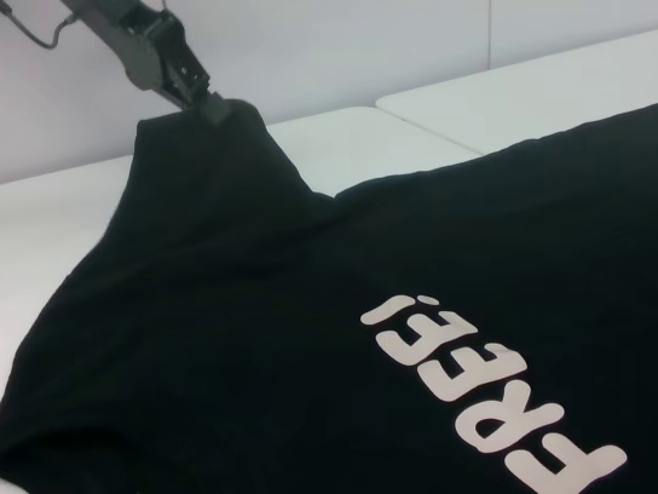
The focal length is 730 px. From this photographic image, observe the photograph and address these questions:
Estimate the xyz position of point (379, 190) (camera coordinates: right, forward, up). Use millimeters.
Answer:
(41, 592, 46)

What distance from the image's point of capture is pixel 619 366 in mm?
377

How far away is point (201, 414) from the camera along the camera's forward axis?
375mm

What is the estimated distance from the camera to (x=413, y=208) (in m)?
0.566

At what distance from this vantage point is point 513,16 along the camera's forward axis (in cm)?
91.0

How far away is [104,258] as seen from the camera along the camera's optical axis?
52.3 centimetres

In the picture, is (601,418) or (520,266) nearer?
(601,418)

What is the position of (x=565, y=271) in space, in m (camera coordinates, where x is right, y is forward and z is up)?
(0.152, 0.467, -0.016)

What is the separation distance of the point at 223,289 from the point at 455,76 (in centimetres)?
54.0

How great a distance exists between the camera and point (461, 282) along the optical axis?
0.465 meters

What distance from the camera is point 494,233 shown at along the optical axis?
1.715 feet

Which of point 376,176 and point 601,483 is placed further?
point 376,176

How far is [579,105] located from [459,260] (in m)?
0.357

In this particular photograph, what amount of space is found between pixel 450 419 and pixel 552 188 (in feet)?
0.953

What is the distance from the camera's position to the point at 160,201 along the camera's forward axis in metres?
0.562

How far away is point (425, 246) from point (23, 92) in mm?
419

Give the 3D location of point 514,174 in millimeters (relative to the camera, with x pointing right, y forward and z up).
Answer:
(157, 615, 61)

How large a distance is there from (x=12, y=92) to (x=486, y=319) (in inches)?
19.67

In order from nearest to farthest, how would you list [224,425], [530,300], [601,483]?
[601,483], [224,425], [530,300]

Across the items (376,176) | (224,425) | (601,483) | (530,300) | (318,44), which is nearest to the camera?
(601,483)

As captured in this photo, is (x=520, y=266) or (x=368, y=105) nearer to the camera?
(x=520, y=266)

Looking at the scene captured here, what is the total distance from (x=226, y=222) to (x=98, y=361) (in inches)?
6.13

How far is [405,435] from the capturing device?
13.67 inches
